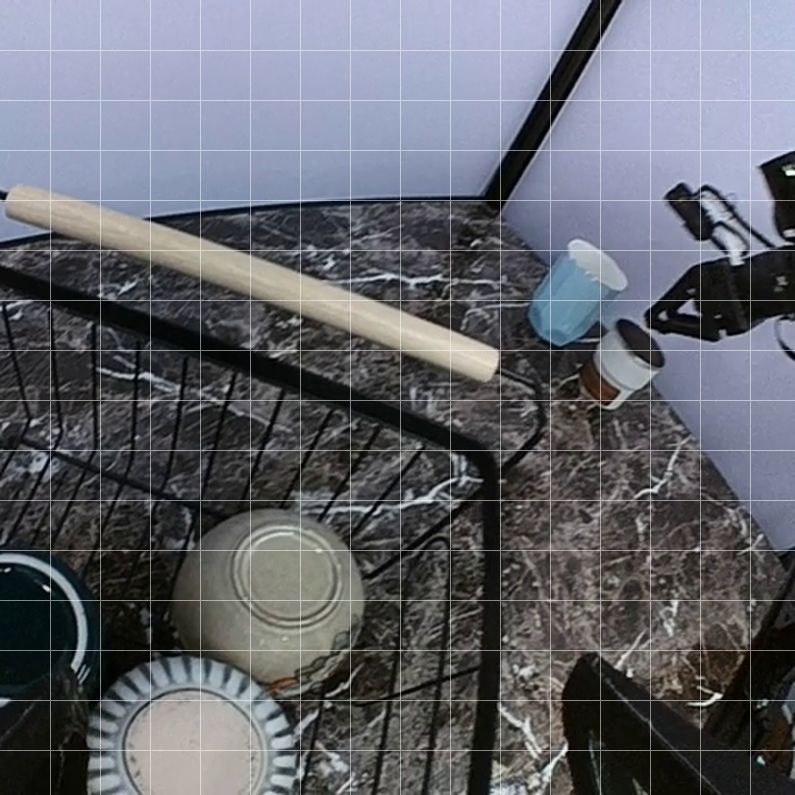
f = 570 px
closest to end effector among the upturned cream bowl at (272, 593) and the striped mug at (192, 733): The striped mug.
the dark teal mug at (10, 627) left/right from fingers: Left by 13cm.
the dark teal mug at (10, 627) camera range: 20cm.
